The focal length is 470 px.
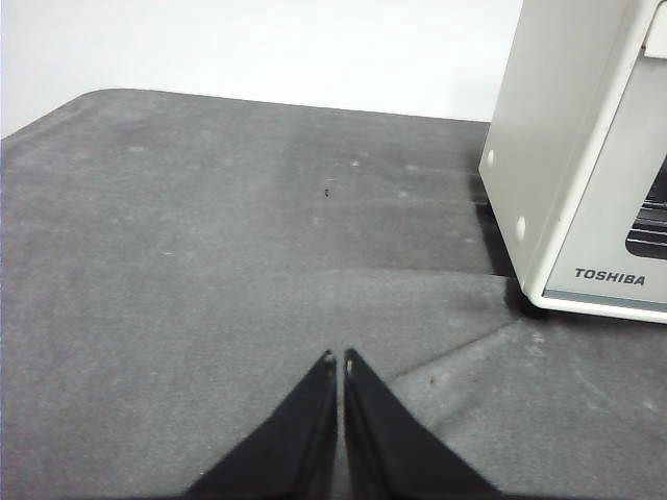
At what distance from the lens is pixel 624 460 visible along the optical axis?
0.739ft

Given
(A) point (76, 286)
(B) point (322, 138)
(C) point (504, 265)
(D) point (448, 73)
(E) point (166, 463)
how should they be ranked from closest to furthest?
1. (E) point (166, 463)
2. (A) point (76, 286)
3. (C) point (504, 265)
4. (B) point (322, 138)
5. (D) point (448, 73)

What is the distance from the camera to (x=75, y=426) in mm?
221

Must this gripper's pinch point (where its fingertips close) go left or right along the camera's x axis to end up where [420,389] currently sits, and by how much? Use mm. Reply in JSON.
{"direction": "right", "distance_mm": 41}

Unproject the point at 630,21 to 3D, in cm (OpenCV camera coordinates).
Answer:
(12.2, -9.7, 19.9)

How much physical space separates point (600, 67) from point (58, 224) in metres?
0.373

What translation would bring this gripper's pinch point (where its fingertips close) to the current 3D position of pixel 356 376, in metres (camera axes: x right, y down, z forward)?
(0.002, -0.002, -0.021)

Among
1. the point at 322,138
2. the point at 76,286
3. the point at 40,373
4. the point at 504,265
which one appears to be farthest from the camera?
the point at 322,138

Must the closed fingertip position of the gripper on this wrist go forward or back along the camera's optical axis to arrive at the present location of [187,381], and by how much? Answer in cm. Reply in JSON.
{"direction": "forward", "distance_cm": 12.5}

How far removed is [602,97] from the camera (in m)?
0.215

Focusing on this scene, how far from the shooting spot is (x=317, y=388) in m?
0.097

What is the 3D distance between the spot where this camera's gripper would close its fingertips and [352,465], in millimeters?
28

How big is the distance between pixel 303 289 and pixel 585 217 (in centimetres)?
17.5

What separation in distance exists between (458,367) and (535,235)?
0.287 ft

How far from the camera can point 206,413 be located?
0.233 meters

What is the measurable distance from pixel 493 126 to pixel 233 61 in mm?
401

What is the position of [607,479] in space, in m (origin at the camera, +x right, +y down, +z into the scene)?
(0.121, 0.105, 0.216)

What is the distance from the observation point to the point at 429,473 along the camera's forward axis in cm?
6.9

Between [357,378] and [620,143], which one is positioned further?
[620,143]

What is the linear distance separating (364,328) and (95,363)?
0.151 metres

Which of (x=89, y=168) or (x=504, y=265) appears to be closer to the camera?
(x=504, y=265)

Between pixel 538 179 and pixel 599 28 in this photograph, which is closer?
pixel 599 28

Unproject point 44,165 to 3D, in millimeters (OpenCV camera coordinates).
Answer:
(-283, -81, 452)

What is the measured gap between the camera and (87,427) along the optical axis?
22.1 cm

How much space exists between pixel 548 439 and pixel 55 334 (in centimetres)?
26.9

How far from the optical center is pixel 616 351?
0.290 metres

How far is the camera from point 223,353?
0.874 ft
